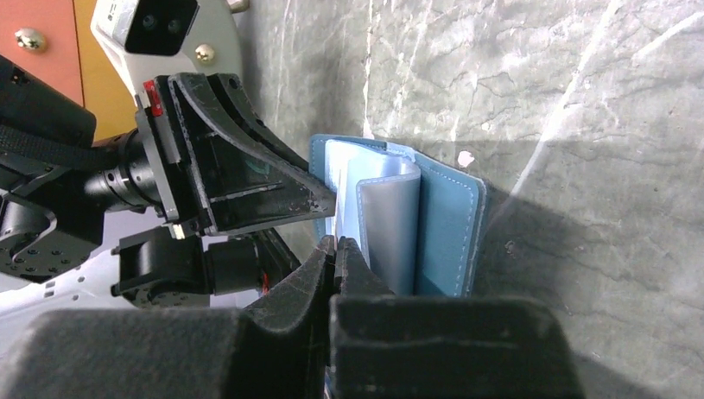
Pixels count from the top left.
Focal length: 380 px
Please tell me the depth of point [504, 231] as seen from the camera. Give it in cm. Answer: 13.1 centimetres from the camera.
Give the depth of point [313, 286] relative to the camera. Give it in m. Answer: About 0.092 metres.
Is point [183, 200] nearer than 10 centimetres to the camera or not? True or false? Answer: false
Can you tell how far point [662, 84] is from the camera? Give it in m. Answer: The camera is 0.085 metres from point [662, 84].
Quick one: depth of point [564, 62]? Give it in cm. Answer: 10.6 centimetres from the camera.
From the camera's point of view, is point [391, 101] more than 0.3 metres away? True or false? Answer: false
